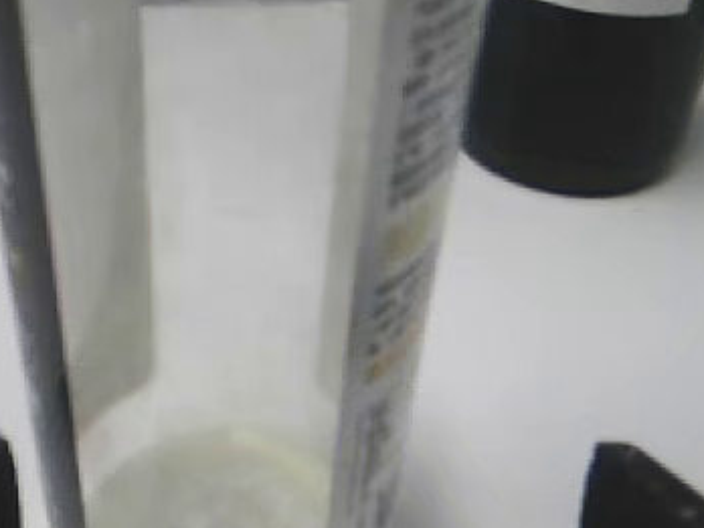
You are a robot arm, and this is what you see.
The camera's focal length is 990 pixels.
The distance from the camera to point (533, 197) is 255mm.
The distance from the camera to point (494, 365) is 206mm.
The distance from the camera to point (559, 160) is 246mm.
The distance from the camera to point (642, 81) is 228mm.
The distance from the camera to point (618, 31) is 219mm.
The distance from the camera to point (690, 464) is 189mm.
